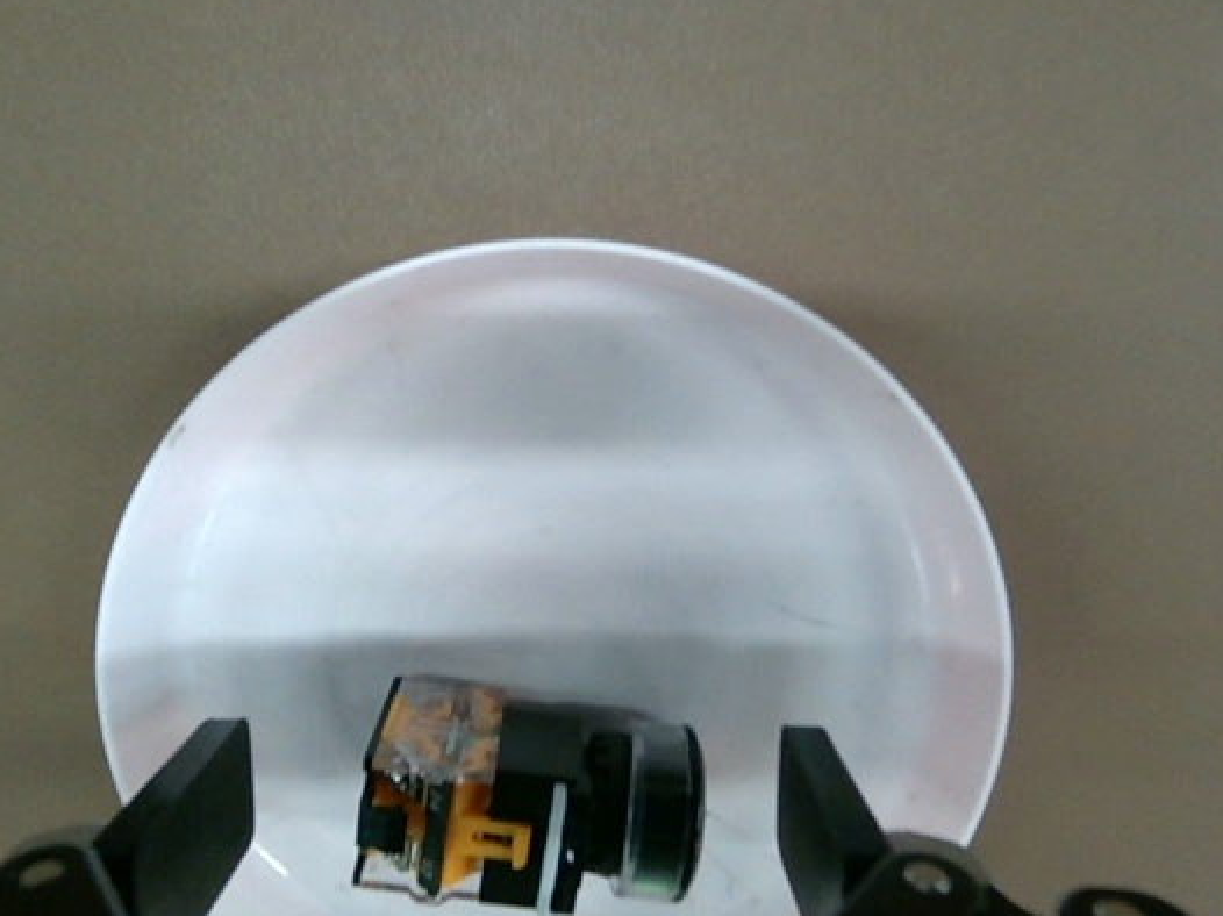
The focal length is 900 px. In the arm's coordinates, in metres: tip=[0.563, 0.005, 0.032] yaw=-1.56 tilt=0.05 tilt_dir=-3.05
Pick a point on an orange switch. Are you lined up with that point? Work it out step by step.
Orange switch: pixel (524, 796)
Where the gripper would land: (531, 663)
Offset right in the image ~ 0.000 m
Offset up in the image ~ -0.012 m
Image right, in the arm's axes = (cos(yaw), sin(yaw)) = (cos(-1.56), sin(-1.56)) = (0.011, -1.000)
Image up, in the arm's axes = (-sin(yaw), cos(yaw)) = (1.000, 0.011)
Move = offset right * image right + offset up * image up = 0.000 * (0.011, -1.000) + (-0.012) * (1.000, 0.011) = (-0.012, 0.000) m
Goal = tip + move = (0.563, 0.005) + (-0.012, 0.000) = (0.551, 0.005) m
Length of the move = sqrt((-0.012)**2 + 0.000**2) = 0.012 m
Lined up (within 0.02 m)? 0.012 < 0.02, so yes
